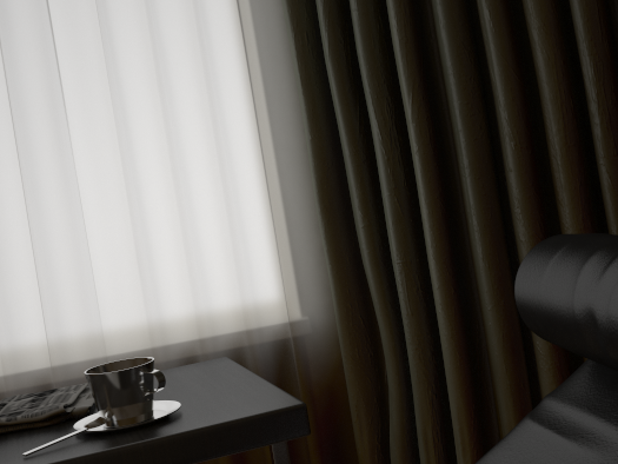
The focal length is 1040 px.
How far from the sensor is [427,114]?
2126 millimetres

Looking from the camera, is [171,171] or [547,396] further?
[171,171]

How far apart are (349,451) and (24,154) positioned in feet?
3.34

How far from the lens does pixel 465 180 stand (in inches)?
82.3

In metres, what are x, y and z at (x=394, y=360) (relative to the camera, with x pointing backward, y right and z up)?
(-2.30, 0.19, -0.28)

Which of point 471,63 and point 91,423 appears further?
point 471,63

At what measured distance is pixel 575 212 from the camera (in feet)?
6.54

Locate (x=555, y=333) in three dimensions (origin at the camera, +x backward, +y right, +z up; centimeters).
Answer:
(-111, 26, -11)

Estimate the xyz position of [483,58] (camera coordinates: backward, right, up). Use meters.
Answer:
(-2.11, 0.36, 0.36)

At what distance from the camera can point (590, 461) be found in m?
1.01

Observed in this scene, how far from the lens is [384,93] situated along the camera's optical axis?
86.0 inches

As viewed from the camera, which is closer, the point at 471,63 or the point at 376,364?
the point at 471,63

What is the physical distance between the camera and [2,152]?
2369mm

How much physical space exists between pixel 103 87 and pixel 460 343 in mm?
996

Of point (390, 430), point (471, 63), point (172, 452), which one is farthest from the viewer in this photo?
point (390, 430)

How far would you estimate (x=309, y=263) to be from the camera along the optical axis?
2.45 m

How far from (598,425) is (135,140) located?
1557 millimetres

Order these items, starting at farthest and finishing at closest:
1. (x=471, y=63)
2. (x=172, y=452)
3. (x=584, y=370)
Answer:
1. (x=471, y=63)
2. (x=172, y=452)
3. (x=584, y=370)

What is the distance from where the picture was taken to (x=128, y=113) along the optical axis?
238cm

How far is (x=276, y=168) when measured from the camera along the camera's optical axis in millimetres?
2412

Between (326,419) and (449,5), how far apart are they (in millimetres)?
1008

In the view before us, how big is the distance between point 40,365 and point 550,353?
1141mm

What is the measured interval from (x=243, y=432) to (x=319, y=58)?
1.15 metres
